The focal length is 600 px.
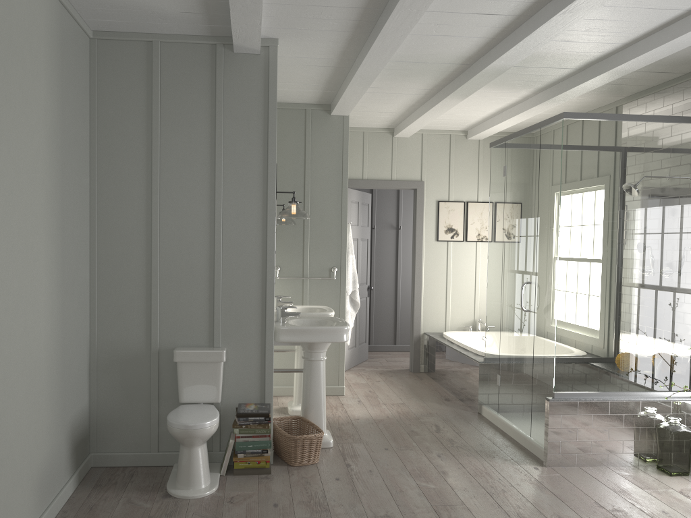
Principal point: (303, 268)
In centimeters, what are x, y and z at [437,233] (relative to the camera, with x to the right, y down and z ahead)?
(153, -40, 682)

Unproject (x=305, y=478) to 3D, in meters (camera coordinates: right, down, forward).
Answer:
(0.01, 1.32, 3.73)

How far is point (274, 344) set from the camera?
4.31 meters

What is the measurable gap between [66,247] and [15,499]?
1333 mm

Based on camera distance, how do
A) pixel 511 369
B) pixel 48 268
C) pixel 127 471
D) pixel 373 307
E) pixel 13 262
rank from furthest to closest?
pixel 373 307 → pixel 511 369 → pixel 127 471 → pixel 48 268 → pixel 13 262

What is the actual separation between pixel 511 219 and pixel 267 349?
2.23 metres

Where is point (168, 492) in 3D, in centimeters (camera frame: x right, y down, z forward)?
(-79, 131, 348)

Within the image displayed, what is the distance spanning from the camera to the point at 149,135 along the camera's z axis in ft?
12.5

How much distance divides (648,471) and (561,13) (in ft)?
9.69

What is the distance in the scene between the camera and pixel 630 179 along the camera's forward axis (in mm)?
3987

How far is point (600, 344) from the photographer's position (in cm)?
402

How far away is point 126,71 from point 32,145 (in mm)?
1192

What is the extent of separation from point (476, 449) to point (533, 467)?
436 millimetres

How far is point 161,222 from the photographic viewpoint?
151 inches

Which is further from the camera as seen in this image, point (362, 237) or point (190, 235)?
point (362, 237)

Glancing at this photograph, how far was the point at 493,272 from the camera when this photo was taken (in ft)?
16.5

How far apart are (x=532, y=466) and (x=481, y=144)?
3.97 metres

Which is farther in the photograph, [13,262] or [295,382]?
[295,382]

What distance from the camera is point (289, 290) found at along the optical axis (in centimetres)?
569

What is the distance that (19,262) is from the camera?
2670 mm

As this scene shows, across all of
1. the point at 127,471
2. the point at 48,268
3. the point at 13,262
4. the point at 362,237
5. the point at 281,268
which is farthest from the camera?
the point at 362,237

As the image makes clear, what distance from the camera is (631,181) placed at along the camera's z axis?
3988 mm

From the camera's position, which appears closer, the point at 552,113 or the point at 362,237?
the point at 552,113
